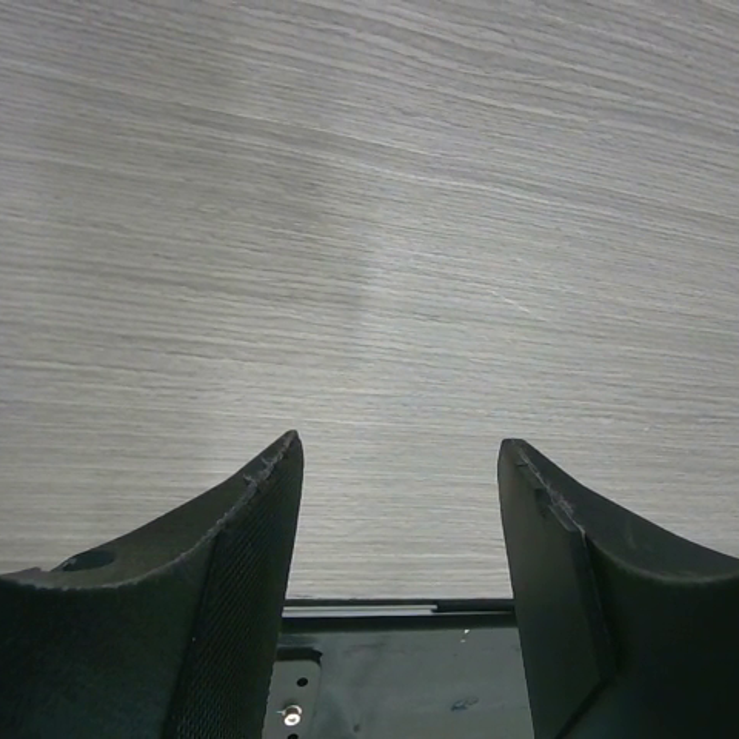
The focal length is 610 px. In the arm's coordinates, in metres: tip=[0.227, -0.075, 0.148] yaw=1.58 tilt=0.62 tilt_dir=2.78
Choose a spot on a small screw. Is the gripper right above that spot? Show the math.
Small screw: pixel (291, 715)
Spot straight below the gripper: (332, 324)
Offset right in the image: about -0.032 m
Offset up in the image: about -0.224 m
Image right, in the arm's axes = (cos(yaw), sin(yaw)) = (cos(1.58), sin(1.58)) = (-0.009, 1.000)
Image up, in the arm's axes = (-sin(yaw), cos(yaw)) = (-1.000, -0.009)
Move = offset right * image right + offset up * image up = -0.032 * (-0.009, 1.000) + (-0.224) * (-1.000, -0.009) = (0.224, -0.030) m
Target = tip + move = (0.227, -0.075) + (0.224, -0.030) = (0.451, -0.105) m
Length of the move = sqrt(0.224^2 + (-0.030)^2) = 0.226 m
Lined up (within 0.02 m)? 0.226 >= 0.02, so no
